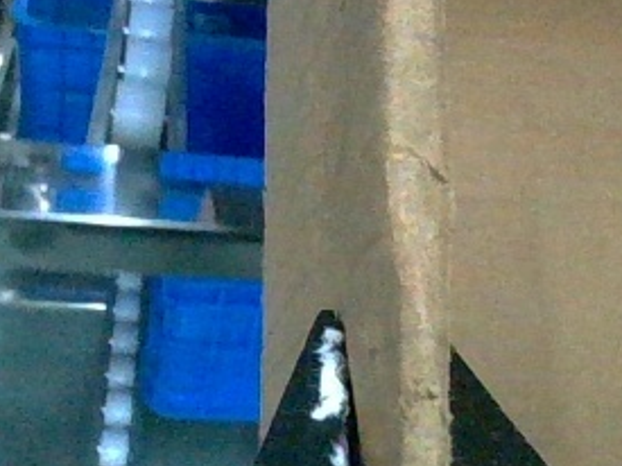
Depth reading at the spot at (507, 335)? Measure in cm. A rough figure will do. -> 26cm
Assess if the spot at (460, 367) is at a larger distance from the camera than the spot at (476, 123). Answer yes or no. -> no
How far is the spot at (467, 297) from the spot at (367, 164)? Measure in cm. A rough figure will do. -> 19cm
Which is nearer to us in this shot, the spot at (390, 279) or the spot at (467, 297)? -> the spot at (390, 279)
Estimate the distance from the camera to the spot at (478, 460). Measure in cm. A rough figure will do. -> 7cm
I need to know: is the spot at (367, 164) over 3.3cm from the camera? Answer yes or no. -> yes
